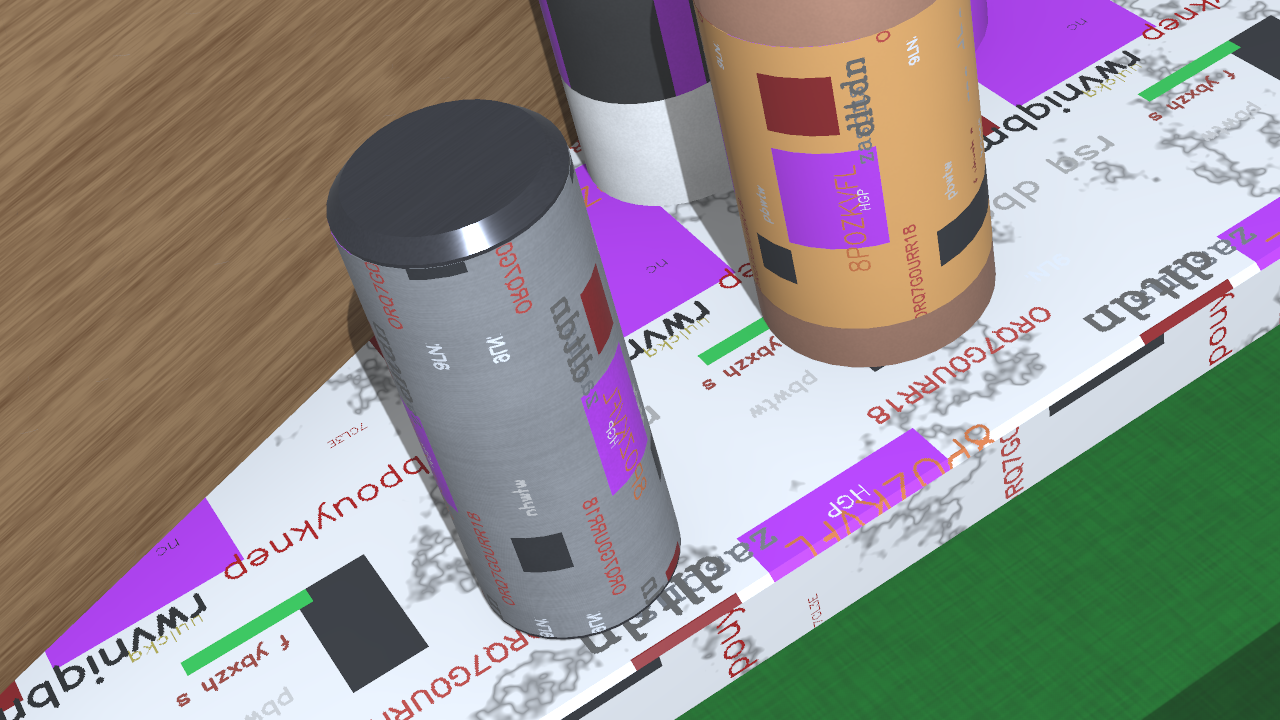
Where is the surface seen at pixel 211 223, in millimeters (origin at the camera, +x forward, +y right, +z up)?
(497, -115, 37)

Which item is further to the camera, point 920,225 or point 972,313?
point 972,313

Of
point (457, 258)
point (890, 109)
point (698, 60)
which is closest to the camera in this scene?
point (457, 258)

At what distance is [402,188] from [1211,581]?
0.93 m

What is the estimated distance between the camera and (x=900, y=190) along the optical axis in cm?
46.9

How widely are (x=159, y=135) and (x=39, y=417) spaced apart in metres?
0.08

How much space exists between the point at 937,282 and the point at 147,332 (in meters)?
0.21

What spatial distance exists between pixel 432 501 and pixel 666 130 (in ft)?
0.44

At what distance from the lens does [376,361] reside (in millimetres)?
554

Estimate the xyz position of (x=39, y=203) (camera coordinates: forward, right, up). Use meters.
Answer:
(0.452, -0.146, 0.038)

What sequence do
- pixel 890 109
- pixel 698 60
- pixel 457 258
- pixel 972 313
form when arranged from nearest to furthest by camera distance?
pixel 457 258 → pixel 890 109 → pixel 972 313 → pixel 698 60

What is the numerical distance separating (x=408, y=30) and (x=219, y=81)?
0.226 feet

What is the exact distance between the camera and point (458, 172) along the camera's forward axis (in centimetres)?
38.6

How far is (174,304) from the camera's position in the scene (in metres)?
0.50

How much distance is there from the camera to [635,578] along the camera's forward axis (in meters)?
0.45

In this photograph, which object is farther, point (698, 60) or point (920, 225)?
point (698, 60)

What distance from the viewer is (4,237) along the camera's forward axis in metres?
0.45

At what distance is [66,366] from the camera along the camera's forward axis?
474 mm

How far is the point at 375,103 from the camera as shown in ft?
1.75

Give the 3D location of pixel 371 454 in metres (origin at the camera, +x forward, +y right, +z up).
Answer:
(0.526, -0.076, -0.027)

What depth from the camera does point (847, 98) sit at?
0.45m

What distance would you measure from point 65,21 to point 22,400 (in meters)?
0.10
